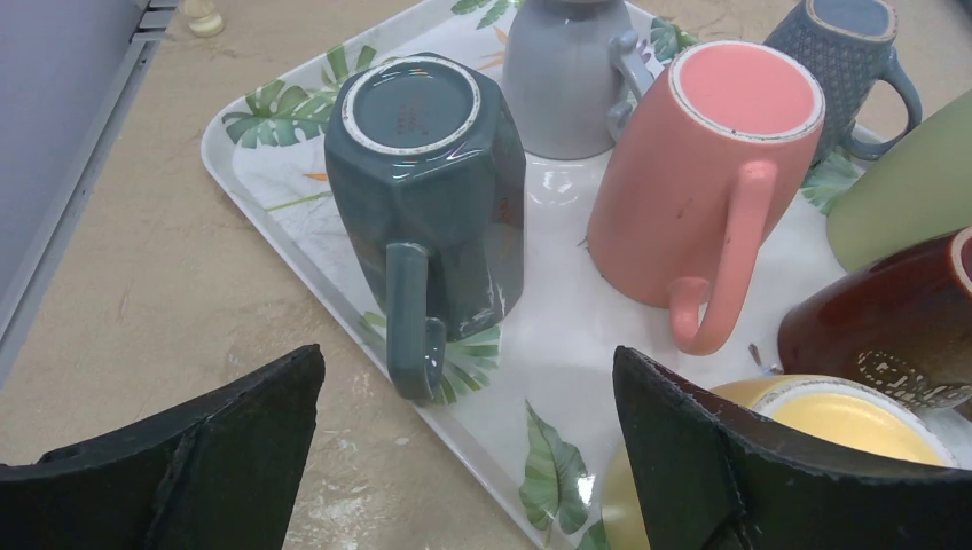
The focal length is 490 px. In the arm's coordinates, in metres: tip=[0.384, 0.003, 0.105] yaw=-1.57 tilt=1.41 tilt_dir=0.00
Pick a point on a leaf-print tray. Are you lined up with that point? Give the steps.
Leaf-print tray: at (520, 415)
Going straight down, the gripper lands at: (479, 437)
Gap right in the image ≈ 0.019 m
Gap up in the image ≈ 0.010 m
Image right, in the arm's axes = (cos(yaw), sin(yaw)) = (cos(-1.57), sin(-1.57)) = (0.001, -1.000)
Image up, in the arm's axes = (-sin(yaw), cos(yaw)) = (1.000, 0.001)
Move = gap right · image right + gap up · image up = 0.019 · (0.001, -1.000) + 0.010 · (1.000, 0.001) = (0.010, -0.019) m
Goal = tip + move = (0.384, 0.003) + (0.010, -0.019) = (0.394, -0.016) m
Distance to move = √(0.010² + (-0.019)²) = 0.021 m
Lined up (within 0.02 m)? 0.021 ≥ 0.02, so no
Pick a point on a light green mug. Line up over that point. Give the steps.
Light green mug: at (906, 205)
Going straight down, the gripper lands at: (479, 437)
Gap right in the image ≈ 0.203 m
Gap up in the image ≈ 0.094 m
Image right, in the arm's axes = (cos(yaw), sin(yaw)) = (cos(-1.57), sin(-1.57)) = (0.001, -1.000)
Image up, in the arm's axes = (-sin(yaw), cos(yaw)) = (1.000, 0.001)
Move = gap right · image right + gap up · image up = 0.203 · (0.001, -1.000) + 0.094 · (1.000, 0.001) = (0.094, -0.203) m
Goal = tip + move = (0.384, 0.003) + (0.094, -0.203) = (0.478, -0.200) m
Distance to move = √(0.094² + (-0.203)²) = 0.224 m
Already lined up (within 0.02 m)? 0.224 ≥ 0.02, so no
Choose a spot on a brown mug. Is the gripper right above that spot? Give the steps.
Brown mug: at (879, 331)
Going straight down, the gripper lands at: (479, 437)
Gap right in the image ≈ 0.155 m
Gap up in the image ≈ 0.024 m
Image right, in the arm's axes = (cos(yaw), sin(yaw)) = (cos(-1.57), sin(-1.57)) = (0.001, -1.000)
Image up, in the arm's axes = (-sin(yaw), cos(yaw)) = (1.000, 0.001)
Move = gap right · image right + gap up · image up = 0.155 · (0.001, -1.000) + 0.024 · (1.000, 0.001) = (0.024, -0.155) m
Goal = tip + move = (0.384, 0.003) + (0.024, -0.155) = (0.408, -0.152) m
Distance to move = √(0.024² + (-0.155)²) = 0.157 m
Lined up (within 0.02 m)? 0.157 ≥ 0.02, so no
